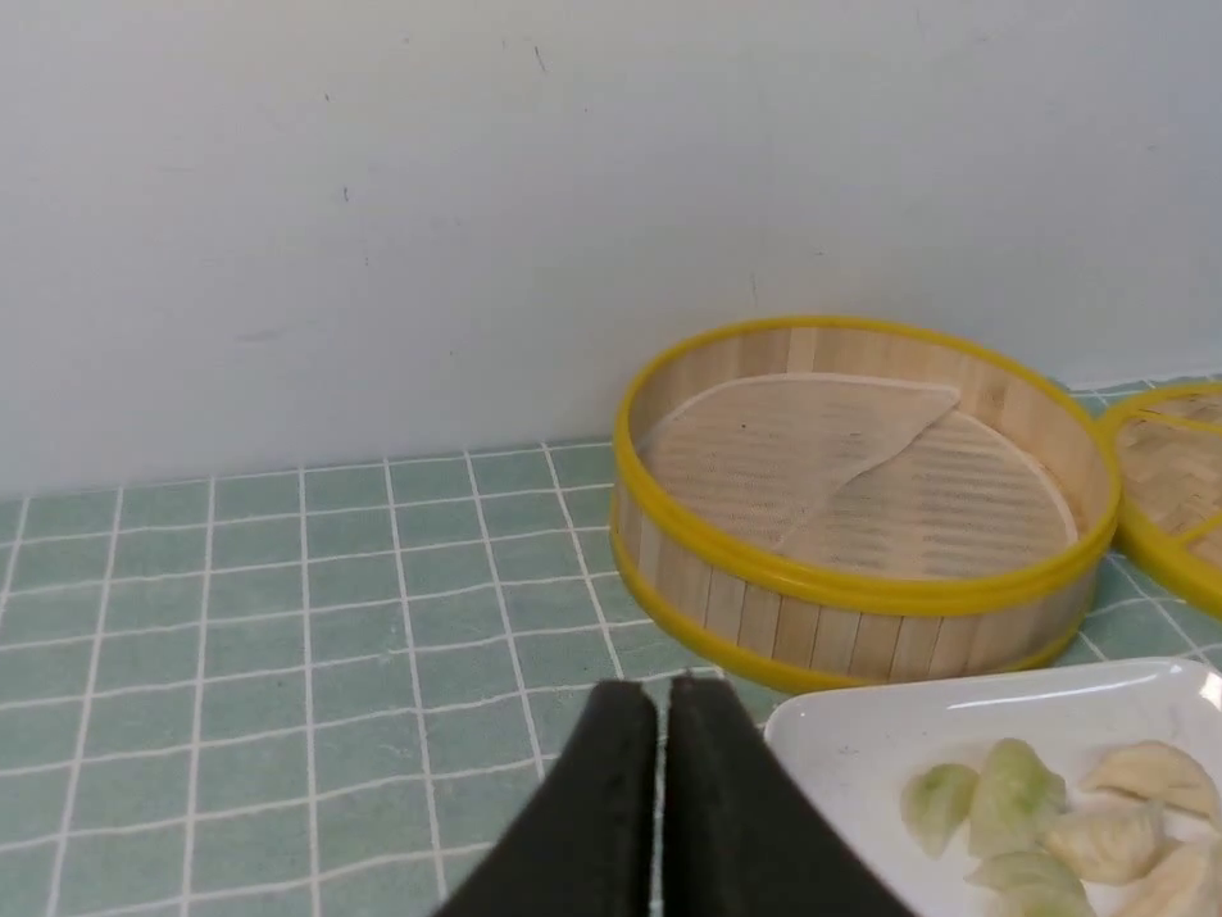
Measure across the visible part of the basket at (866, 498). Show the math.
Physical size ≈ 25.6 cm
Edge pixels: (613, 504), (1117, 504)
Size in the image = 1117 − 613 = 504 px
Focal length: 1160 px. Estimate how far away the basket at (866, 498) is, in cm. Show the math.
Distance from the camera = focal length × physical size / size in the image = 1160 × 25.6 / 504 = 58.9 cm
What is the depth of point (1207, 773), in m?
0.51
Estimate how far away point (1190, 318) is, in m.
0.80
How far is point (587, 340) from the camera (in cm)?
69.3
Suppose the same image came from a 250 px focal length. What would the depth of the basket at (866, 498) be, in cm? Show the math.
Distance from the camera = focal length × physical size / size in the image = 250 × 25.6 / 504 = 12.7 cm
